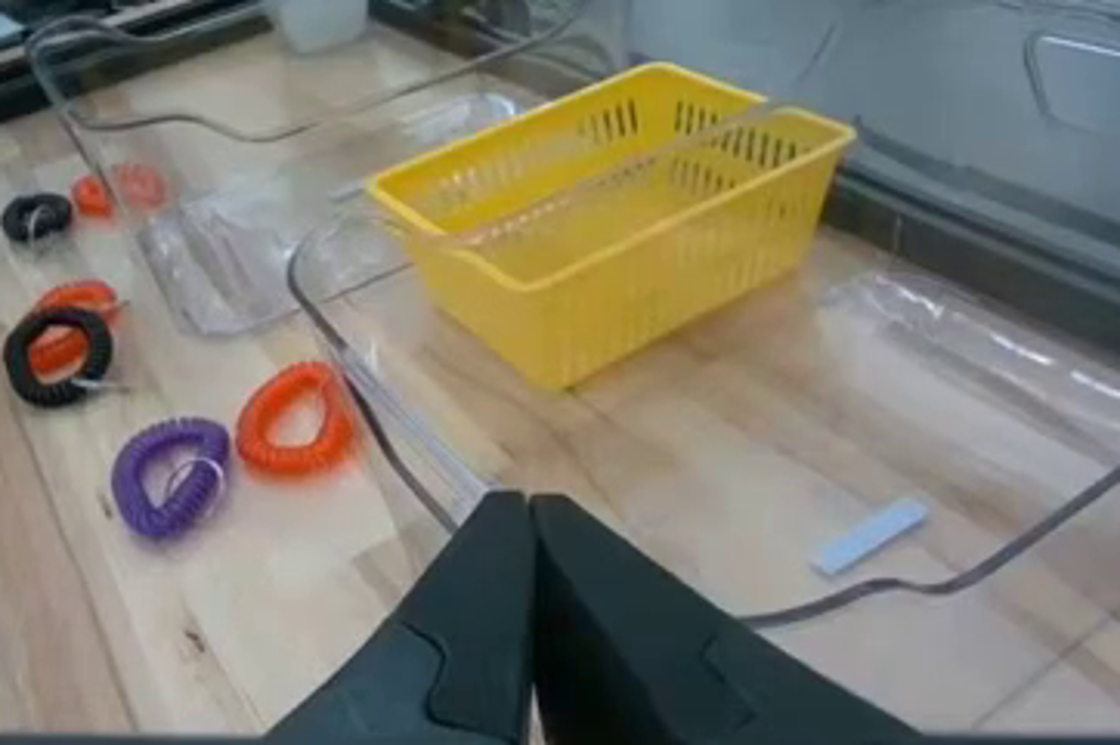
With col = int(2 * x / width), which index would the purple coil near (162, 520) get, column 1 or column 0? Column 0.
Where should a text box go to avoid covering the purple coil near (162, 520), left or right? Right.
